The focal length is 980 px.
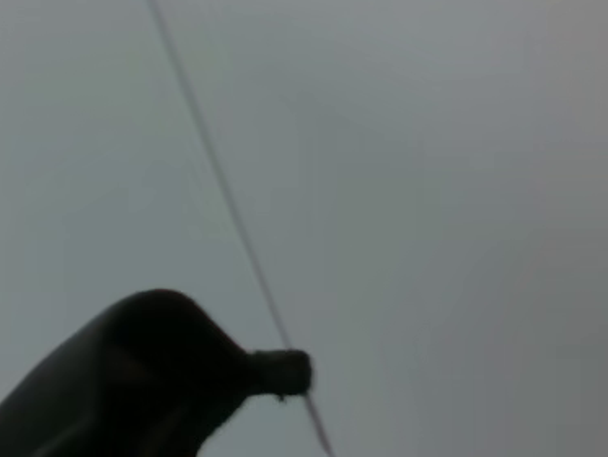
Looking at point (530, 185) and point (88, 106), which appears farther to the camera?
point (88, 106)

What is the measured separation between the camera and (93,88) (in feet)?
2.24

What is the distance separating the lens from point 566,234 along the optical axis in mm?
510

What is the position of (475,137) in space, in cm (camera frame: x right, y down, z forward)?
(9.1, -4.8, 53.2)

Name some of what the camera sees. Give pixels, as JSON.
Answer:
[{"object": "black fabric hump", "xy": [121, 379]}]

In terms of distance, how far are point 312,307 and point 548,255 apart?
0.498 ft

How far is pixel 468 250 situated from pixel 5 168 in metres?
0.38

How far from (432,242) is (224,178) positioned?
149 mm

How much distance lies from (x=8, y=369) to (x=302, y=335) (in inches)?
11.40

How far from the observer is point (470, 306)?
1.787 ft

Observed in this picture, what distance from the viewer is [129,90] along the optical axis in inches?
26.19

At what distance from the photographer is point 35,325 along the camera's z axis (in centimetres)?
75.2

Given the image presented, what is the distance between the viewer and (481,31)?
522mm

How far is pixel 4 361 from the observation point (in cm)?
77.8

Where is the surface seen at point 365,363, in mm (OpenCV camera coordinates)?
(36, 79, 587)

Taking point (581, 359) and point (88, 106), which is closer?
point (581, 359)

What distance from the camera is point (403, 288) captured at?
567mm
